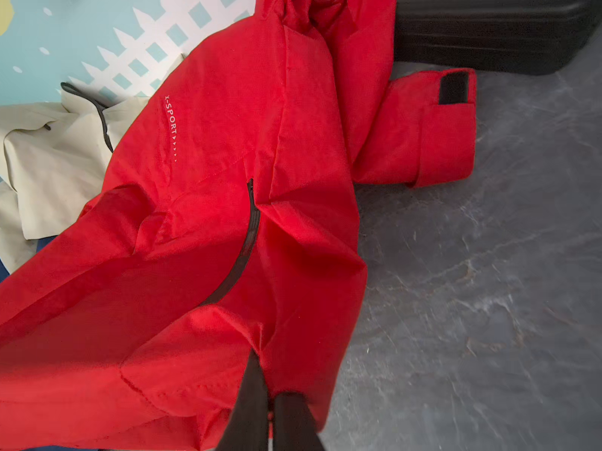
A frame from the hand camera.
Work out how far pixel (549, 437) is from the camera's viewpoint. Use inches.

7.3

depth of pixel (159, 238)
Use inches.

10.9

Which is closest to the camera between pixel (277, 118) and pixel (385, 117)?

pixel (277, 118)

